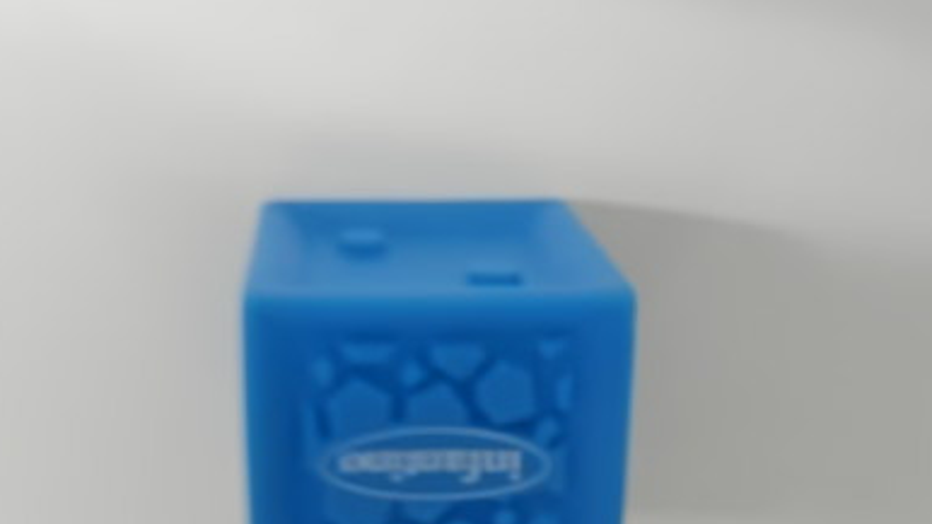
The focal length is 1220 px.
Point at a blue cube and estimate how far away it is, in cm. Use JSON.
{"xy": [443, 346], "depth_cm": 17.0}
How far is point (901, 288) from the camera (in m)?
0.222
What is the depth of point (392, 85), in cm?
21.1
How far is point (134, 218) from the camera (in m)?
0.218
